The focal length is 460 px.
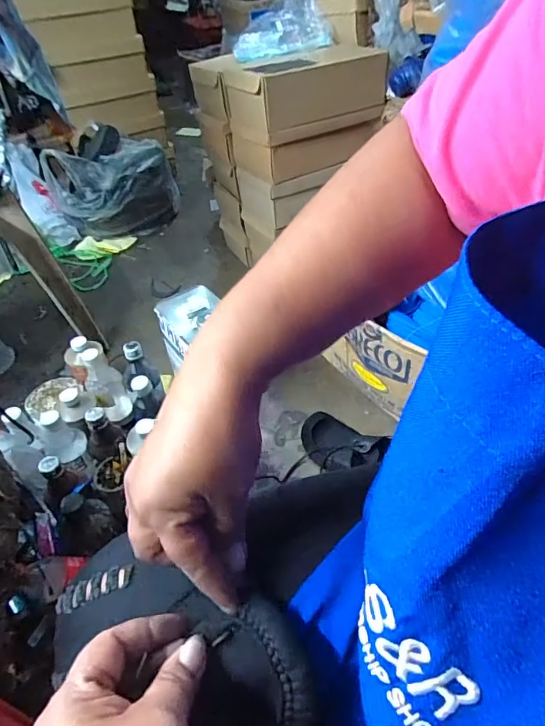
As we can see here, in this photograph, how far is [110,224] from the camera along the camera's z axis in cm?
142.0

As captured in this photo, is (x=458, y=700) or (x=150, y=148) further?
(x=150, y=148)

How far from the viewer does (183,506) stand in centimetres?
23.7

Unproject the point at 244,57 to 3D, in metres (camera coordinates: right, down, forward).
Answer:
(-0.065, -0.698, 1.042)

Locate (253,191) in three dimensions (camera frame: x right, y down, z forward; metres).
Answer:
(-0.044, -0.409, 1.093)

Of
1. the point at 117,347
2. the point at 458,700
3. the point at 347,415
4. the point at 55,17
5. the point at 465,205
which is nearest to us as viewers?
the point at 458,700

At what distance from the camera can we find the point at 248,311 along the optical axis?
24.4cm

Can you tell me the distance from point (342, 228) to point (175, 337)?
60.0 centimetres

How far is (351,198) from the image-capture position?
255 millimetres

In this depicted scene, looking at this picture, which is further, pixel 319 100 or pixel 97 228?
pixel 97 228

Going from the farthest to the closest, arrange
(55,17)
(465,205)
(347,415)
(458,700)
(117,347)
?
1. (55,17)
2. (117,347)
3. (347,415)
4. (465,205)
5. (458,700)

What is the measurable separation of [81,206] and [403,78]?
957 mm

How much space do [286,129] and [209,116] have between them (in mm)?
277

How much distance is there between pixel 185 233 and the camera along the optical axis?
1548 millimetres

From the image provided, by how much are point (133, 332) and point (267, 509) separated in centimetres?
91.4

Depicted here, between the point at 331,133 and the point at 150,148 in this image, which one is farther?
the point at 150,148

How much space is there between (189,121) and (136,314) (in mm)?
1699

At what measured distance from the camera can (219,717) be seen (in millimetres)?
278

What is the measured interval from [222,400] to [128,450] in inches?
21.30

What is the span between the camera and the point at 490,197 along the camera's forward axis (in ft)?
0.752

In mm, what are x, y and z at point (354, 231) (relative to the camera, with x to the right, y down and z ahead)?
(45, -72, 249)

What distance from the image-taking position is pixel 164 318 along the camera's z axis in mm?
822

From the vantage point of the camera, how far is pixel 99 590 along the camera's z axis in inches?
11.53
